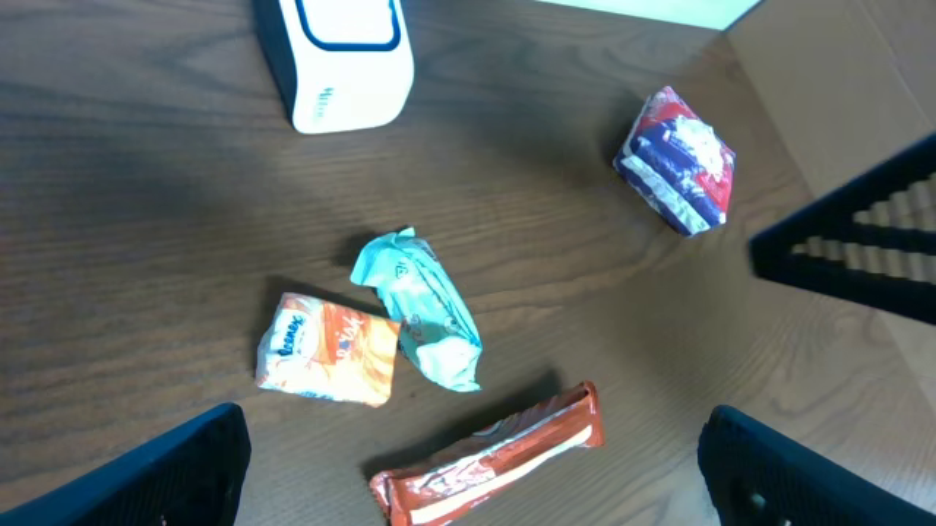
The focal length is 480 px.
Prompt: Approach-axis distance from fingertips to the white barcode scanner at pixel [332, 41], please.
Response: About 26.9 cm along the axis.

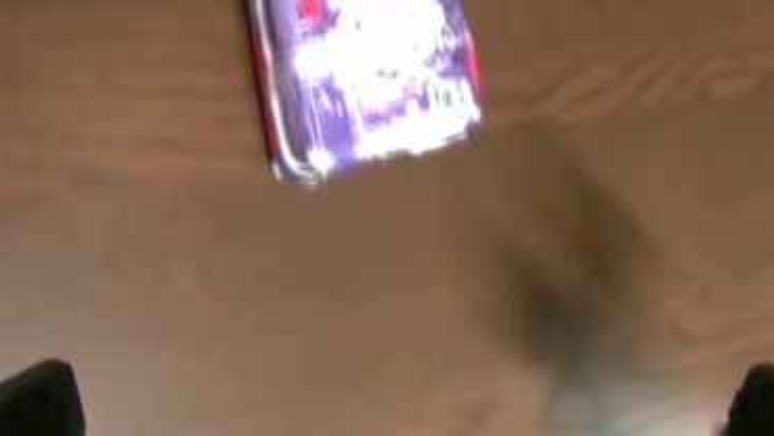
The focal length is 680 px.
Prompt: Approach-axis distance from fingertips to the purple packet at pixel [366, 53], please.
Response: About 27.4 cm along the axis.

